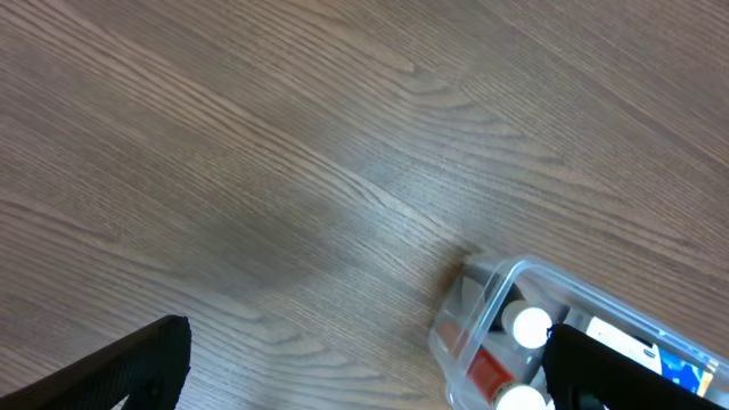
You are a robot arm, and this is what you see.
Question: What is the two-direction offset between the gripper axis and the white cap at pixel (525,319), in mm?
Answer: The in-plane displacement from the gripper axis to the white cap at pixel (525,319) amounts to 113 mm right and 114 mm down.

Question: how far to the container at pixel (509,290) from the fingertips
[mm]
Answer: The container is 229 mm away.

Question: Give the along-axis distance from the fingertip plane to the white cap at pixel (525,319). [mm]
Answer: That'd be 128 mm.

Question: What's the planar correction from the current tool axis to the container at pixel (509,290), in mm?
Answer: Move the gripper 113 mm right and 116 mm down.

